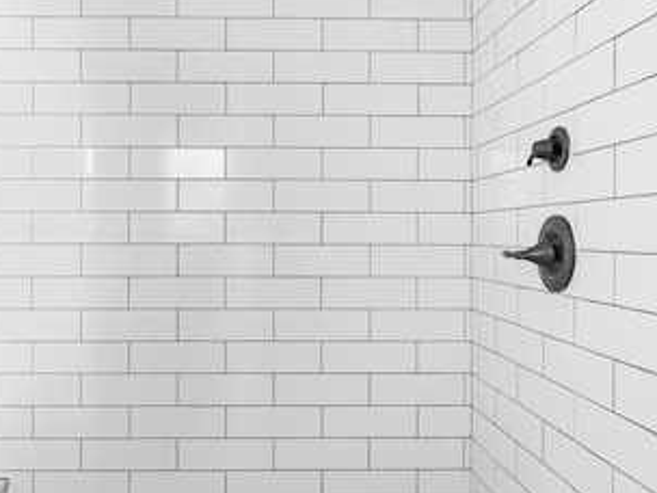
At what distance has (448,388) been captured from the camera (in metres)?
2.53

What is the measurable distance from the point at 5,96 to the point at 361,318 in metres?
1.29

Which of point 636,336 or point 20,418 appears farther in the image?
point 20,418

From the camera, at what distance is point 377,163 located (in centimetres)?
251

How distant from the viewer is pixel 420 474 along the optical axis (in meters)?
2.52

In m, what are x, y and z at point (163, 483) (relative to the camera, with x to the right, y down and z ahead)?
(-0.51, 0.73, 2.47)

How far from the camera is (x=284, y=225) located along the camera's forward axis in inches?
98.1

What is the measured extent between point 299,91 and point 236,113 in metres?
0.20

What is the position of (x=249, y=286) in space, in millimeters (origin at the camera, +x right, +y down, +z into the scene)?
(-246, 124, 2483)

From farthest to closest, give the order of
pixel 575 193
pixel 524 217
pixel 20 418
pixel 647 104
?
pixel 20 418 → pixel 524 217 → pixel 575 193 → pixel 647 104

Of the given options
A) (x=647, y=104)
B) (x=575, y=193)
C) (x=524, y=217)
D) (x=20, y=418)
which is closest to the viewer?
(x=647, y=104)

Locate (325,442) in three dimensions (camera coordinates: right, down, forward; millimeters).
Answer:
(-13, 607, 2503)

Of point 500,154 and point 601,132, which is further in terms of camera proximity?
point 500,154

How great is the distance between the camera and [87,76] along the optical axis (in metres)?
2.44

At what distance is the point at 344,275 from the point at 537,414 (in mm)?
769

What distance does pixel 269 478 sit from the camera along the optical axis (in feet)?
8.17

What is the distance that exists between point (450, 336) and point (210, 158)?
924 mm

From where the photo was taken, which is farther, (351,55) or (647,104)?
(351,55)

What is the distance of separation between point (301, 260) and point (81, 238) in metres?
0.68

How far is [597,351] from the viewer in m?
1.63

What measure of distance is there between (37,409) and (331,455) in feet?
3.01

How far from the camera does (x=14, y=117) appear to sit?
7.97 feet

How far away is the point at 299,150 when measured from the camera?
2496mm
